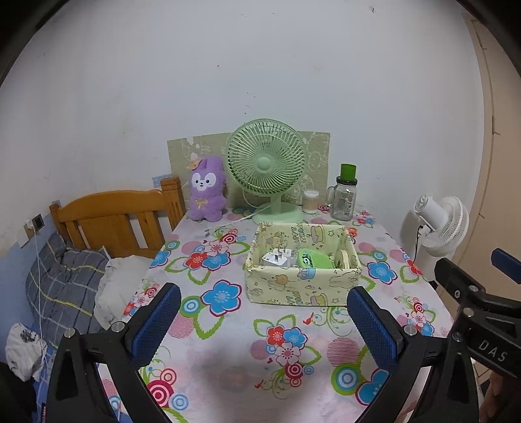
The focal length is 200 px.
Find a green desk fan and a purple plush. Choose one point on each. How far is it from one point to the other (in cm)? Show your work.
Green desk fan: pixel (266, 156), depth ≈ 47.1 cm
Purple plush: pixel (208, 176), depth ≈ 64.3 cm
Offset across the image ≈ 19.1 cm
Depth offset = 64.3 - 47.1 = 17.2 cm
Distance = √(offset across the image² + depth offset²) = √(19.1² + 17.2²) = 25.7 cm
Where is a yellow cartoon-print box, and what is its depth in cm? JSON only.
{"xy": [268, 284], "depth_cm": 33.4}
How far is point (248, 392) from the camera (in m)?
0.216
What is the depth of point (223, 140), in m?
0.650
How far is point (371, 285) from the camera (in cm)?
38.4
